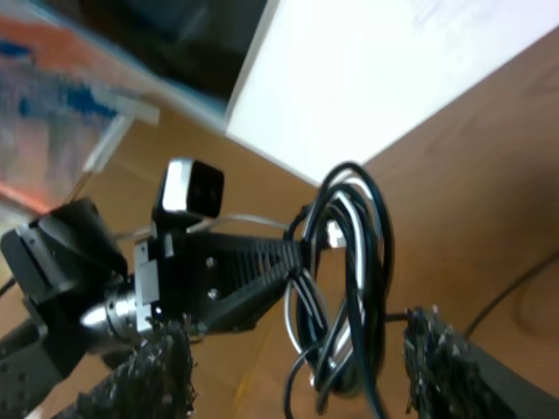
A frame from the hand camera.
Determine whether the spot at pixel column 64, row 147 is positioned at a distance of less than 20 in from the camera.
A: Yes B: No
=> B: No
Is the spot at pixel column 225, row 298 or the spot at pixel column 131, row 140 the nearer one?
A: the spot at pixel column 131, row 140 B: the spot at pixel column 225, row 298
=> B: the spot at pixel column 225, row 298
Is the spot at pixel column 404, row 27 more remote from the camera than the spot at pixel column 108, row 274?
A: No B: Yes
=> B: Yes
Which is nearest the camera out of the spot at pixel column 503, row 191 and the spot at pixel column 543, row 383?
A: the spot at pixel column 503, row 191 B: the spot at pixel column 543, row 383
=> B: the spot at pixel column 543, row 383
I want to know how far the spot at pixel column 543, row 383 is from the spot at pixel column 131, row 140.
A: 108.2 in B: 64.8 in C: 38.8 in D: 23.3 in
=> C: 38.8 in
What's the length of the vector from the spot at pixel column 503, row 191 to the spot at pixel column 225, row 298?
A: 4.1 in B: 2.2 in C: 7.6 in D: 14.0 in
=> D: 14.0 in
